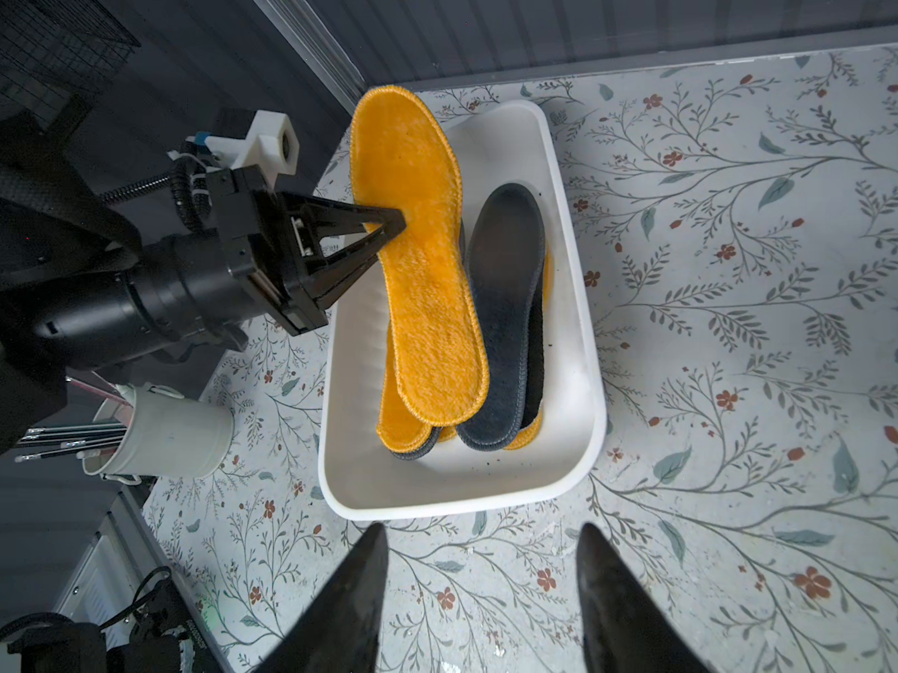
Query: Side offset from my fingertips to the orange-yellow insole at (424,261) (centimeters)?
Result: 4.6 to the left
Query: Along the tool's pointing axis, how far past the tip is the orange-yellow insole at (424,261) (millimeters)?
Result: 202
